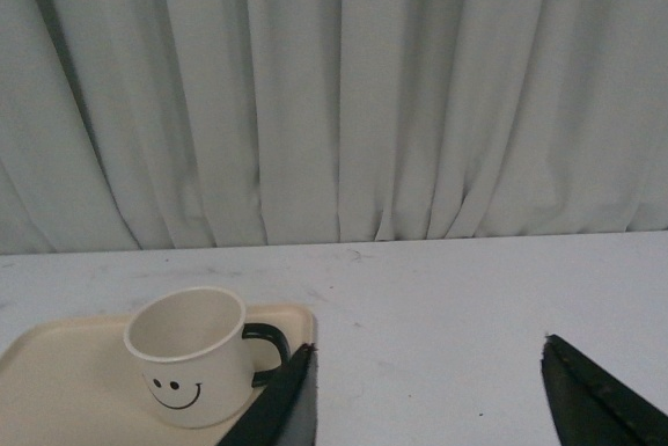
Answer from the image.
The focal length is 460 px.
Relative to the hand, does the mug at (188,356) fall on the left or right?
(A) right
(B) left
B

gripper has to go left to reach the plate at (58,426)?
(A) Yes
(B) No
A

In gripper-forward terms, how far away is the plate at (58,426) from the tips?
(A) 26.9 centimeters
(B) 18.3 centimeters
B

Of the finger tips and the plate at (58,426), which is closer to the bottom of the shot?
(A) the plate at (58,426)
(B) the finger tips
A

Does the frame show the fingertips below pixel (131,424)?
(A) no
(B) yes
A

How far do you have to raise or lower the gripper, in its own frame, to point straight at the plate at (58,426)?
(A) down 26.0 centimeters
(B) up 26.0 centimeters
A

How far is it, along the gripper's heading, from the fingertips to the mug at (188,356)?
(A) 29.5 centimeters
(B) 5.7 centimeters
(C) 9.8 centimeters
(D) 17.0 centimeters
D

